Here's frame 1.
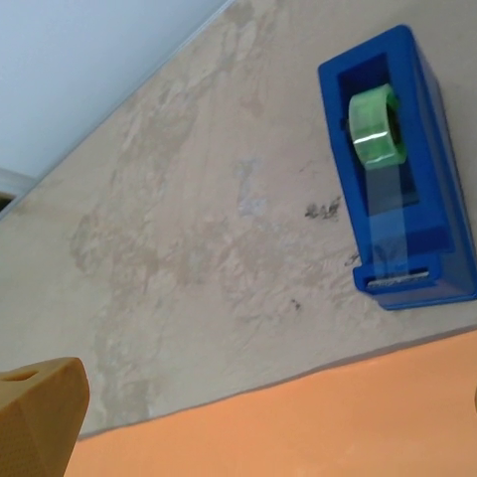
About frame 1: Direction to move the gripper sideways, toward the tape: right.
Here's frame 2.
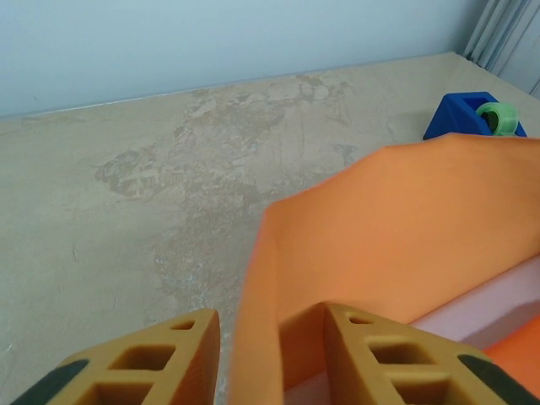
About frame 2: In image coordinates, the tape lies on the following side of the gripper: right.
